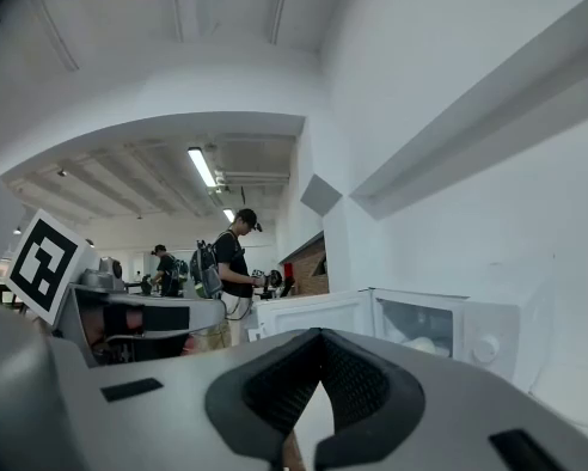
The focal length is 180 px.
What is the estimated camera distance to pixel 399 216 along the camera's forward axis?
0.764m

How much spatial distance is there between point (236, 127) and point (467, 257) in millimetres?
1600

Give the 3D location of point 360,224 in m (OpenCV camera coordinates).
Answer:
(0.362, -0.064, 0.944)

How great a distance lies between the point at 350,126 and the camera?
88.8 cm

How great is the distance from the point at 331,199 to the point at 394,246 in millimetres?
488

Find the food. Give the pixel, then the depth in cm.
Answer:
(426, 346), 37.7 cm

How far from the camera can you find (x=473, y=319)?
19.5cm

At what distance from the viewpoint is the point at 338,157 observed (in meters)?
1.016

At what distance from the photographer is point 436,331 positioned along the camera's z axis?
1.593 feet

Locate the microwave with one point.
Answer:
(489, 338)

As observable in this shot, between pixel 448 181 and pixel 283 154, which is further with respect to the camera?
pixel 283 154

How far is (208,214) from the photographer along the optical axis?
18.804 ft

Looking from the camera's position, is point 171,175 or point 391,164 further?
point 171,175

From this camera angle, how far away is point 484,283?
1.168 ft

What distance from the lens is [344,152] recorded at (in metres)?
0.987

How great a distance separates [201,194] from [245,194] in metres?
1.364

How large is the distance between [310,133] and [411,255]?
936 millimetres

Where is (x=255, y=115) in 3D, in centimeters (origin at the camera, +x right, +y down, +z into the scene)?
(-29.9, -84.8, 116.4)

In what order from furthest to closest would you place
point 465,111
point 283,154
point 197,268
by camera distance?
point 283,154 > point 197,268 > point 465,111
